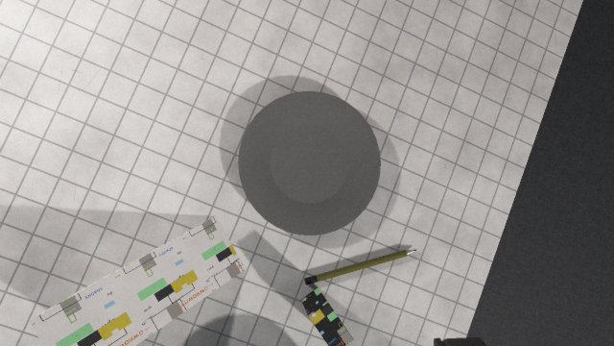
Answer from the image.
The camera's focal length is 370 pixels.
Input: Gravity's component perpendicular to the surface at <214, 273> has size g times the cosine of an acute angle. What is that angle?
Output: 27°
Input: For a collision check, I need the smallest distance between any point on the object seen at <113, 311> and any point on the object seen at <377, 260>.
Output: 6.7 centimeters
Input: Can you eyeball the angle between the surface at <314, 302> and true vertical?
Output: 0°
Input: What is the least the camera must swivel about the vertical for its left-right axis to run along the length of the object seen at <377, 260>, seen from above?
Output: 14°
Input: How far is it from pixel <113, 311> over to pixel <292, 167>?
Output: 22.3 centimeters
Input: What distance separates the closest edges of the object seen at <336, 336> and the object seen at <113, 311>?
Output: 7.1 centimeters
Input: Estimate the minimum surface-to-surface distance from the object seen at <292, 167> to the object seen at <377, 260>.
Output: 4.6 centimeters
